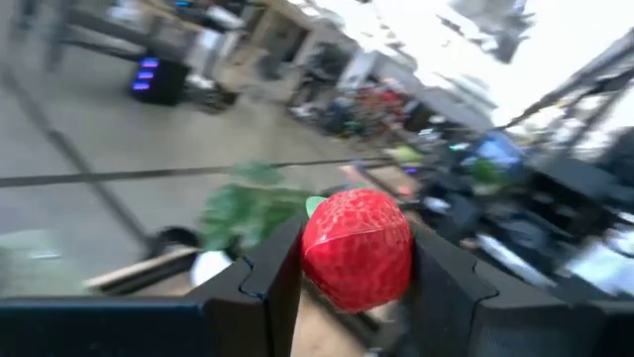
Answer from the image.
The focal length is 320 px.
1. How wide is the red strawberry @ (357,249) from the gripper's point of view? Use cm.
Approximately 3.0 cm.
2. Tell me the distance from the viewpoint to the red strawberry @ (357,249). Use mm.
Depth: 79 mm.
